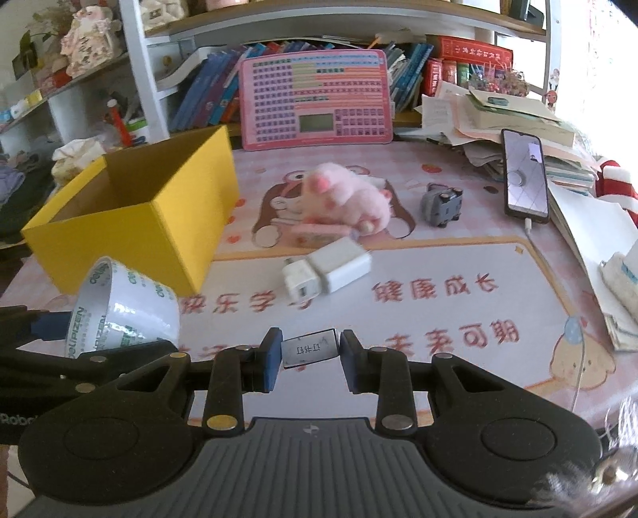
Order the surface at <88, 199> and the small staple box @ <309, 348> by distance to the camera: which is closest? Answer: small staple box @ <309, 348>
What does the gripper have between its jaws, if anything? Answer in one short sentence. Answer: It is holding a small, light grey box with printing on its side.
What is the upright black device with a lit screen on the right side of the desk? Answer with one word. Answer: Phone
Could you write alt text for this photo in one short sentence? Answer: A black gripper holds a little box over a cluttered desk with a yellow box, a pink plush toy and a phone.
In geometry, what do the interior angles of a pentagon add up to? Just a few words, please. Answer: 540 degrees
